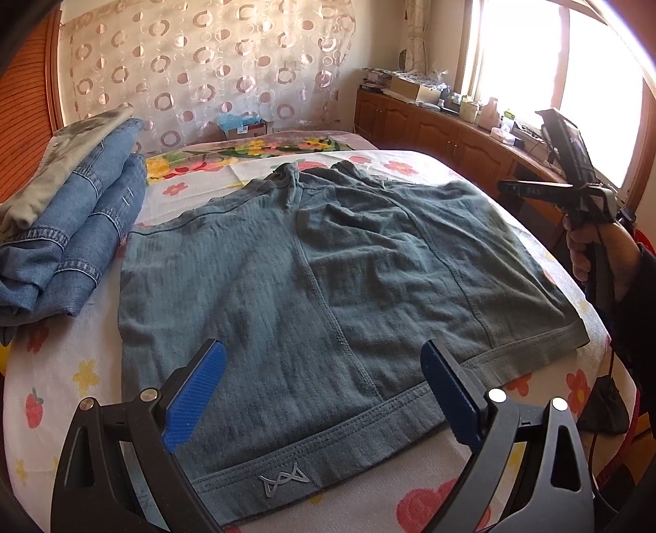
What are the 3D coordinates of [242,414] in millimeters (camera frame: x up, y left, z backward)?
(-71, 40, -112)

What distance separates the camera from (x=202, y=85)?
1.276 m

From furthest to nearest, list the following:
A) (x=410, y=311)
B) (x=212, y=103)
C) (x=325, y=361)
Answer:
(x=212, y=103)
(x=410, y=311)
(x=325, y=361)

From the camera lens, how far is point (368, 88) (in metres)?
1.646

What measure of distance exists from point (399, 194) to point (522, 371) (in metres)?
0.218

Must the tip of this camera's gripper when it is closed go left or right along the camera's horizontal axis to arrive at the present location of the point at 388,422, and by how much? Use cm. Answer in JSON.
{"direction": "right", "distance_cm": 3.5}

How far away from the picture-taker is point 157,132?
135.2cm

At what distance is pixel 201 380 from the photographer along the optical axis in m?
0.084

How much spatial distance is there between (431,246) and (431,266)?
28 mm

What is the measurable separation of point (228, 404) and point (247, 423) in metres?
0.015

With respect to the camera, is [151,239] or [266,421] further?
[151,239]

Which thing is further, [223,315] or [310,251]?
[310,251]

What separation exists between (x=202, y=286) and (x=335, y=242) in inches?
4.26

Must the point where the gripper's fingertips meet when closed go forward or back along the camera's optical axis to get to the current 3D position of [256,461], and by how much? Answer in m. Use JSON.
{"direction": "back", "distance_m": 0.035}

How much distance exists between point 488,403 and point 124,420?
0.372 ft

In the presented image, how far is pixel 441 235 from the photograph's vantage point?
223 millimetres

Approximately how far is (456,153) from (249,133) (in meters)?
1.355

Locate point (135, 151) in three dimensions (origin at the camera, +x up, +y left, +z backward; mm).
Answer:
(941, 1392, -1354)

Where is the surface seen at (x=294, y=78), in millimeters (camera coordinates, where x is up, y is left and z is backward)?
(1502, 199, -1497)

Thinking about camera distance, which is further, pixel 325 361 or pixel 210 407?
pixel 325 361

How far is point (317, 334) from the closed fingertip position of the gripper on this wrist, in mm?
18

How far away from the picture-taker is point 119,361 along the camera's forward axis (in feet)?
0.402

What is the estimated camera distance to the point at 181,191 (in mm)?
269

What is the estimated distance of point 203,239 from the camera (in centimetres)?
19.4

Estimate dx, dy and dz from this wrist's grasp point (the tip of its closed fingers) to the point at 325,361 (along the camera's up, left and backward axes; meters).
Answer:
(-0.013, -0.003, -0.007)

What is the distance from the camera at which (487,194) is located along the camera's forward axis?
3.723 feet

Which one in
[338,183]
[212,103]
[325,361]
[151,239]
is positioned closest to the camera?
[325,361]
